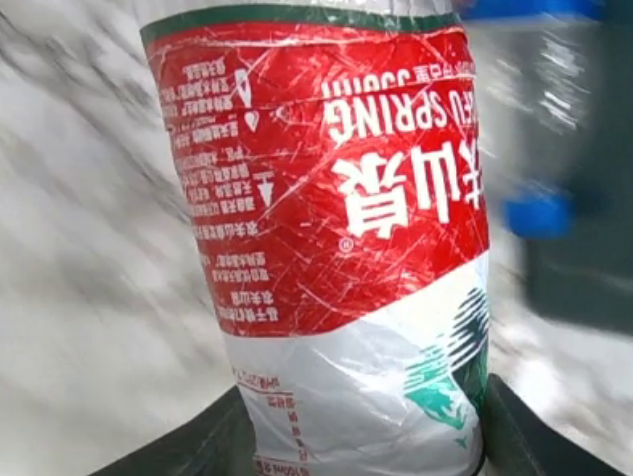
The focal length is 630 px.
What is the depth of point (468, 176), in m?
0.109
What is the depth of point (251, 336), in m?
0.107
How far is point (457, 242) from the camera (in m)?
0.108
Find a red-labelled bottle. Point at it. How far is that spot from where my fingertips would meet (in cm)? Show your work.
Where the fingertips would meet: pixel (375, 385), depth ≈ 14.9 cm
Red-labelled bottle: pixel (336, 233), depth ≈ 9.8 cm
Forward = object depth - fingertip depth = 9.8 - 14.9 = -5.1 cm
Right of the fingertips ≈ -0.4 cm
Down from the fingertips ≈ -3.0 cm
Total distance = √(forward² + right² + down²) = √((-5.1)² + (-0.4)² + (-3.0)²) = 5.9 cm
